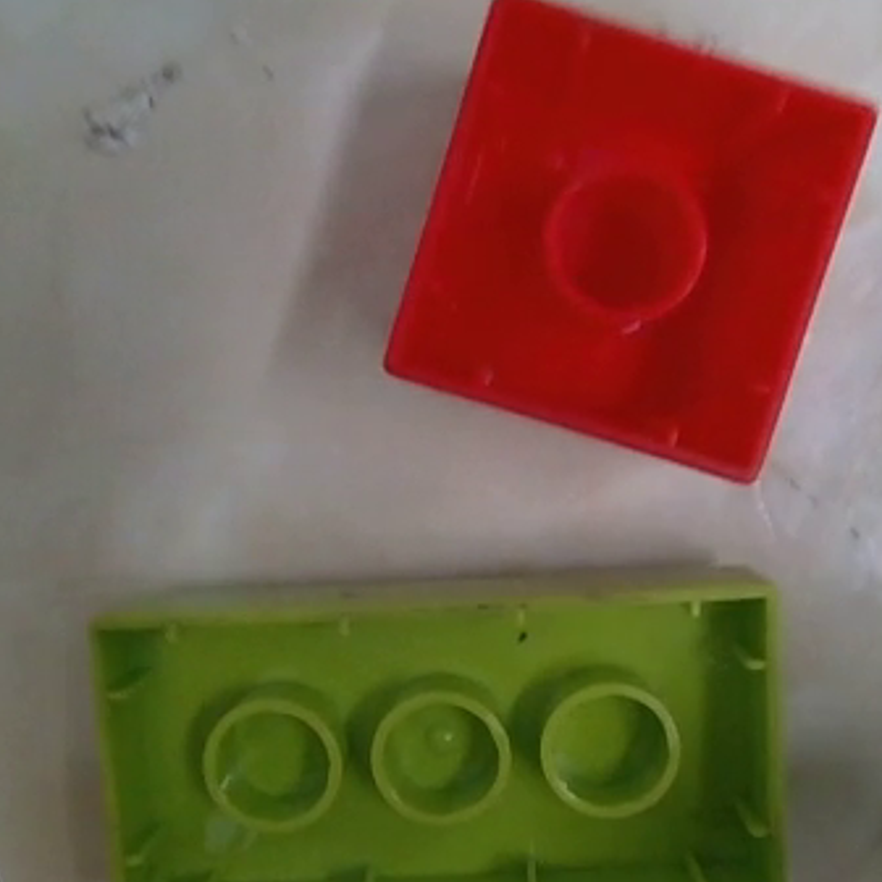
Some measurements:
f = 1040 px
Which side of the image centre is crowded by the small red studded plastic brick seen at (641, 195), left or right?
right
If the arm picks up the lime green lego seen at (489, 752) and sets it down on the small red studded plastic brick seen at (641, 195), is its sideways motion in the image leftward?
no
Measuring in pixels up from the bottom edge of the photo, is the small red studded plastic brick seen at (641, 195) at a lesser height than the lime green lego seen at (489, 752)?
no
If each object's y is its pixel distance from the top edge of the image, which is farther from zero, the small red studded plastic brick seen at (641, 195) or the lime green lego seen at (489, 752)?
the lime green lego
